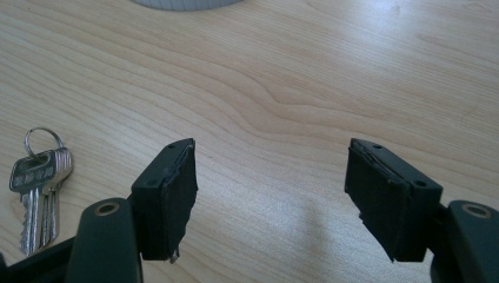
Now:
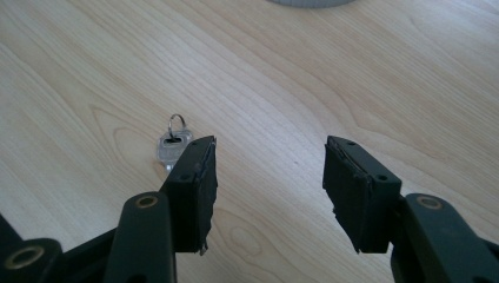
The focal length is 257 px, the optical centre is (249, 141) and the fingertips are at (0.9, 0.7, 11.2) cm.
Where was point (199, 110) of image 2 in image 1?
[82, 123]
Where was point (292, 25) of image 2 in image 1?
[189, 25]
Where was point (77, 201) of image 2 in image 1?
out of view
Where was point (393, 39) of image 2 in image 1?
[295, 20]
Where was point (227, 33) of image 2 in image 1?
[117, 43]
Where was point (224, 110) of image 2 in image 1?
[113, 117]
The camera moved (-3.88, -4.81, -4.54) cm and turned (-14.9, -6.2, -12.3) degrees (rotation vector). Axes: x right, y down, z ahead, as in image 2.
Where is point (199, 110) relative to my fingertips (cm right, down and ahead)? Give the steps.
In image 1: (82, 123)
Lens distortion: small
Corrected for the turn = (82, 123) rotated by (14.9, 6.2, 12.3) degrees = (124, 23)
Disparity in y = 23 - 110 = -87 px
Pixels from centre = 23 - 141 = -118 px
Depth = (focal length * move down - pixels from centre * move ahead) / disparity = (257 * (-4.81) - (-118) * (-4.54)) / (-87) = (-1236.17 - 535.72) / (-87) = -1771.89 / (-87) = 20.4 cm
Right of the camera = (x - centre x) * depth / focal length = (199 - 249) * 20.4 / 257 = -4.0 cm
Down from the camera = (y - centre y) * depth / focal length = (110 - 141) * 20.4 / 257 = -2.5 cm
Offset = (right, down, depth) - fingertips = (-4.0, -2.5, 20.4) - (0.9, 0.7, 11.2) = (-4.9, -3.2, 9.2) cm
Is that point where the fingertips would close? no
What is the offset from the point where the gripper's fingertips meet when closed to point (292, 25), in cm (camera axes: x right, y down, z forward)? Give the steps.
In image 1: (189, 25)
Lens distortion: small
Corrected for the turn = (189, 25) rotated by (14.9, 6.2, 12.3) degrees = (248, -75)
Disparity in y = -75 - 25 = -100 px
Pixels from centre = -75 - 141 = -216 px
Depth = (focal length * move down - pixels from centre * move ahead) / disparity = (257 * (-4.81) - (-216) * (-4.54)) / (-100) = (-1236.17 - 980.64) / (-100) = -2216.81 / (-100) = 22.2 cm
Right of the camera = (x - centre x) * depth / focal length = (292 - 249) * 22.2 / 257 = 3.7 cm
Down from the camera = (y - centre y) * depth / focal length = (25 - 141) * 22.2 / 257 = -10.0 cm
Offset = (right, down, depth) - fingertips = (3.7, -10.0, 22.2) - (0.9, 0.7, 11.2) = (2.8, -10.7, 11.0) cm
Is that point where the fingertips would close? no
